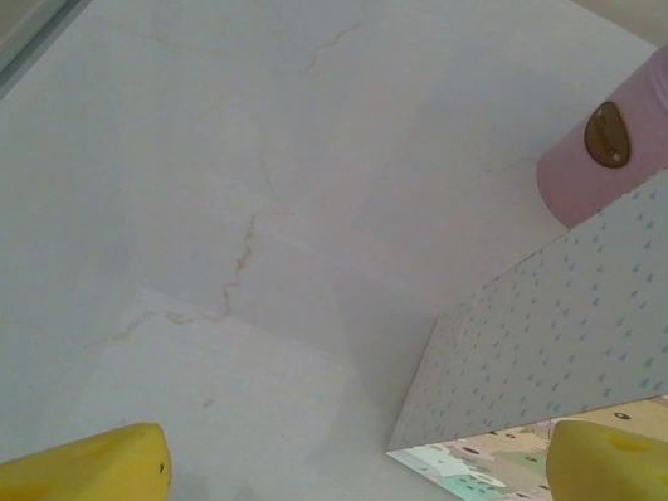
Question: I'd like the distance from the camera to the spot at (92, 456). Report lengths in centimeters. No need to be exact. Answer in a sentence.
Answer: The spot at (92, 456) appears at a camera distance of 8 centimeters.

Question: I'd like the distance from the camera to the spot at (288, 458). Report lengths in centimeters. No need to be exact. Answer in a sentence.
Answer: The spot at (288, 458) appears at a camera distance of 30 centimeters.

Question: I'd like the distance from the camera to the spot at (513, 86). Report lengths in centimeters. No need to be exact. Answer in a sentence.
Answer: The spot at (513, 86) appears at a camera distance of 51 centimeters.

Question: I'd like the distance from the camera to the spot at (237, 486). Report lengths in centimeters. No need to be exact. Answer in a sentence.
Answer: The spot at (237, 486) appears at a camera distance of 29 centimeters.

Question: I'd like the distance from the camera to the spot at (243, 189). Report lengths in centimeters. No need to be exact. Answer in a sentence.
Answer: The spot at (243, 189) appears at a camera distance of 38 centimeters.

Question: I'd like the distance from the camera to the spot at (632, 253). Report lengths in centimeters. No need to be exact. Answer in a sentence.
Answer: The spot at (632, 253) appears at a camera distance of 19 centimeters.

